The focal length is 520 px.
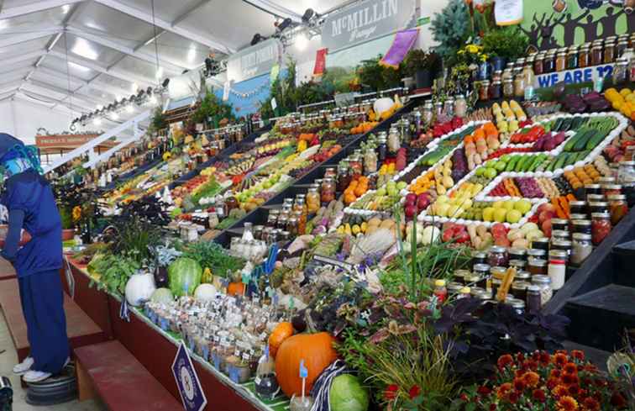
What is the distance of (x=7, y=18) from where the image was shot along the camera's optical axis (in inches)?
445

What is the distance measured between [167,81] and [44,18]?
3.65 metres

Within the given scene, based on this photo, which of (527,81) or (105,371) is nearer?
(105,371)

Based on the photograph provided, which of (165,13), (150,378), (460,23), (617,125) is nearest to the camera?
(150,378)

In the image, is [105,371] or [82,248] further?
[82,248]

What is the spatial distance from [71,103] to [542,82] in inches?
1143

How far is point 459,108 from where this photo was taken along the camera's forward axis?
538 cm

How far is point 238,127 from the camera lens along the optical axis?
10.2 meters

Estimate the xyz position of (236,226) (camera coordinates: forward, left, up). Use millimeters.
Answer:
(5238, 823, -213)

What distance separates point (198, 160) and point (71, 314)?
530 centimetres

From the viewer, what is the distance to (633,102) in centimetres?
392

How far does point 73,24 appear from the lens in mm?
15422

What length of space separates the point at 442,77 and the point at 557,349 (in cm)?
493

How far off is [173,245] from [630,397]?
359 centimetres

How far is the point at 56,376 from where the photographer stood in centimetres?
379

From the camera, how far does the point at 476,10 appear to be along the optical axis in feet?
19.6

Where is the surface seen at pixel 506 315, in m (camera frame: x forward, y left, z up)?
(1.58, -0.58, -0.34)

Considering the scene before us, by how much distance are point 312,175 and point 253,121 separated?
181 inches

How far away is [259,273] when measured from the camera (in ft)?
11.4

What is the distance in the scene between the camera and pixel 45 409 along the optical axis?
369 cm

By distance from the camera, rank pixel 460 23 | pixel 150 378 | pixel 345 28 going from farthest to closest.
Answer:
1. pixel 345 28
2. pixel 460 23
3. pixel 150 378

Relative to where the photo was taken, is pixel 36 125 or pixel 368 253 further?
pixel 36 125

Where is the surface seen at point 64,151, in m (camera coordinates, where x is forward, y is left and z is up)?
(19.23, 9.44, 2.00)
